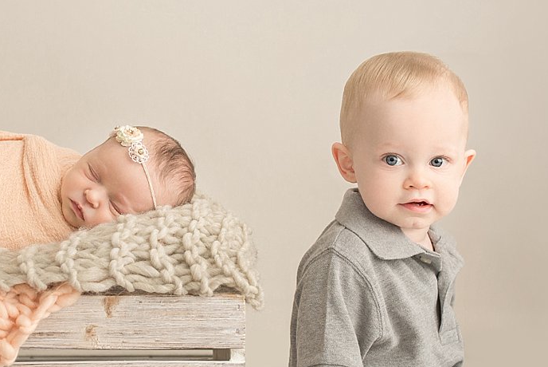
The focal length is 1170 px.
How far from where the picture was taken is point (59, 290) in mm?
1472

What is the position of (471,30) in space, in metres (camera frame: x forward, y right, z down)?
(2.88, 0.48, -0.37)

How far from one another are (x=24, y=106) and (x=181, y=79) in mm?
384

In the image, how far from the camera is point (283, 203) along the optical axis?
2.85 metres

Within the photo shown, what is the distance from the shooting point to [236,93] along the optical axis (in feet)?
9.29

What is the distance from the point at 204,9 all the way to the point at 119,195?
4.06 ft

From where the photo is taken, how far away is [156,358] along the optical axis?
176 cm

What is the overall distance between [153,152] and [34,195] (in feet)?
0.60

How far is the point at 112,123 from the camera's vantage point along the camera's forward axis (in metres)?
2.79

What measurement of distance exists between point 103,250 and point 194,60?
139 centimetres

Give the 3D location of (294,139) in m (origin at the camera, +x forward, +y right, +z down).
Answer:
(2.85, 0.05, -0.11)

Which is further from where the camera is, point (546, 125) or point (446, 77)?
point (546, 125)

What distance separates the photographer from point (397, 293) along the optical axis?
1.74 meters

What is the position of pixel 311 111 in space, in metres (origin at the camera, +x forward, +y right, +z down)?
(2.85, 0.09, -0.17)

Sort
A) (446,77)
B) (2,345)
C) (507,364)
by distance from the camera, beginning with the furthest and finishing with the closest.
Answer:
(507,364) → (446,77) → (2,345)

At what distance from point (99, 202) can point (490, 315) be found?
1481 millimetres

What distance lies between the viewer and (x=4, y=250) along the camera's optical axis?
4.92 ft

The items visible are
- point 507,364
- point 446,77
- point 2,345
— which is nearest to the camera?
point 2,345

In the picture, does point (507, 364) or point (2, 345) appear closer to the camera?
point (2, 345)

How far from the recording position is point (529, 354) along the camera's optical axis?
2689mm

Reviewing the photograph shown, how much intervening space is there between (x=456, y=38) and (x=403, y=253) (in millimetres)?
1237

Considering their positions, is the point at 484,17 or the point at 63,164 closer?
the point at 63,164

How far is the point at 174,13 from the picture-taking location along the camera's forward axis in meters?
2.83
